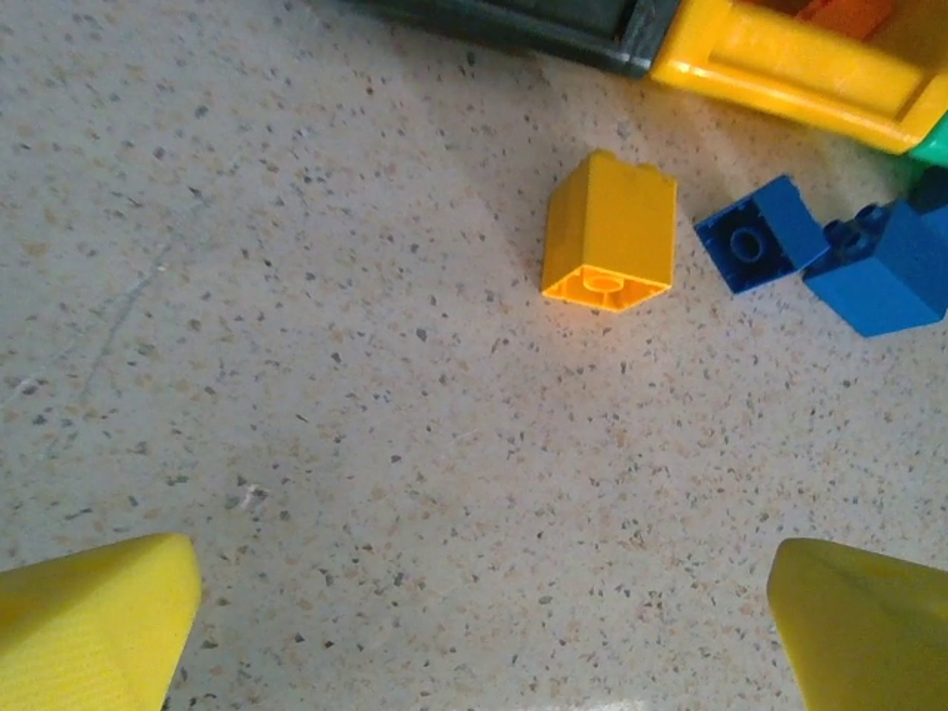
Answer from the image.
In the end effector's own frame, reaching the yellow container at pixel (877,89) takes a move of 5.7 in to the right, 2.5 in up and 6.6 in forward.
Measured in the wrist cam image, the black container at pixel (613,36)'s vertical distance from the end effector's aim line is 3.2 in up.
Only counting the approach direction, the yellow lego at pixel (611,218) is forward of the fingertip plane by 4.3 in.
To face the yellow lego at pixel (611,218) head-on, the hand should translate 1.5 in to the right and 1.2 in up.
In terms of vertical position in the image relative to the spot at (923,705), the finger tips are further up.
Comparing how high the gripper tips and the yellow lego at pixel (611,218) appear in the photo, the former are lower.
